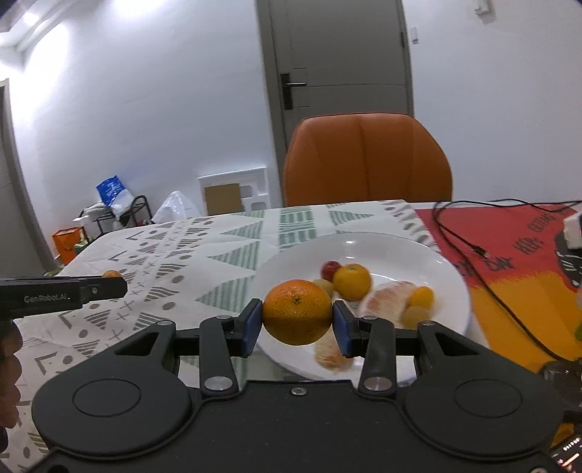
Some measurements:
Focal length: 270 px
[request] Figure out whether the red mat @ (516, 233) or the larger orange @ (296, 312) is nearer the camera.
[reply] the larger orange
[request] Depth estimate for the white plate @ (447, 291), please.
[reply] 22.4 centimeters
[request] How far away does the point at (288, 195) sit from the point where this was shot?
[reply] 66.3 centimeters
[request] If I drew a straight line from the red mat @ (516, 233) to the larger orange @ (296, 312), how long would it be?
[reply] 43.2 centimeters
[request] How far away from the viewer does the point at (284, 50) sit?
[reply] 130.1 centimeters
